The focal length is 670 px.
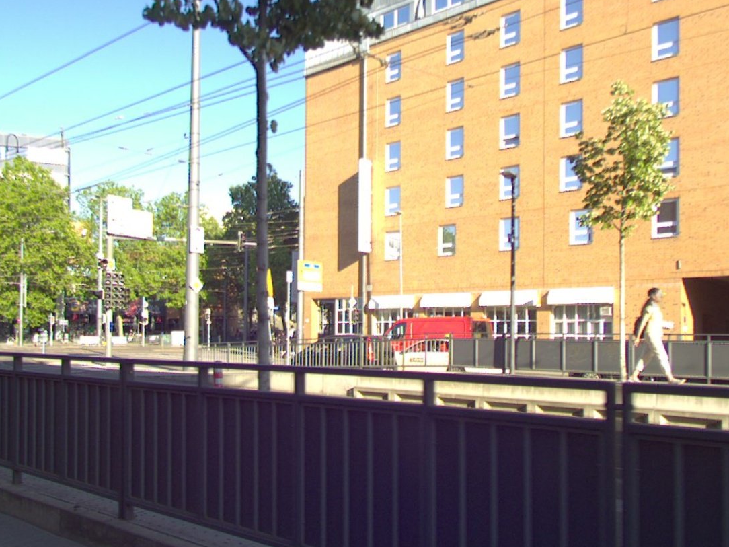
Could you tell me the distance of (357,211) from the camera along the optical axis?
44617 mm

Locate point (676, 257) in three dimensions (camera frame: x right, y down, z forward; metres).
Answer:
(14.28, -0.68, 32.81)

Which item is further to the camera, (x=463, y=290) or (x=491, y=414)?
(x=463, y=290)

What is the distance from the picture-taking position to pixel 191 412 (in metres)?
11.8

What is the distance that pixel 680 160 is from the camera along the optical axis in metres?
33.1

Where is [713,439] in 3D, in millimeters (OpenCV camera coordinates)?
(4767, 2233, 9635)

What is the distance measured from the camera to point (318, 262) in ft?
152

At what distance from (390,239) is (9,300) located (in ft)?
174

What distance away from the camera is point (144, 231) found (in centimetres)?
2796

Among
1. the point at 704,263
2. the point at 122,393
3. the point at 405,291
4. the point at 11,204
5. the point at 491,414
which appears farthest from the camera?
the point at 11,204

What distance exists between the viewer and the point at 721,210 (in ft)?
105

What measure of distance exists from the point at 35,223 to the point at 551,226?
59.2 m

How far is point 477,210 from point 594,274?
24.6 feet

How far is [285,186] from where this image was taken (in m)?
76.2

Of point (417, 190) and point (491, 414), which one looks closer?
point (491, 414)

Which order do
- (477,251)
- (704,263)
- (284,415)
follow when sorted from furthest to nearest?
(477,251) → (704,263) → (284,415)

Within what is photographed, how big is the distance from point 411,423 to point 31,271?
69.9 meters

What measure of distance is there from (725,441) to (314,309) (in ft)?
125

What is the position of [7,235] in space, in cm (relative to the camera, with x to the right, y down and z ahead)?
(-4014, -429, 7236)

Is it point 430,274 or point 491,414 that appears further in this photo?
point 430,274

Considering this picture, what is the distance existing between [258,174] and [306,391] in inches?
459

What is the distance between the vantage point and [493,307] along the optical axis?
37881 mm

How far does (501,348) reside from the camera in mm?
16388
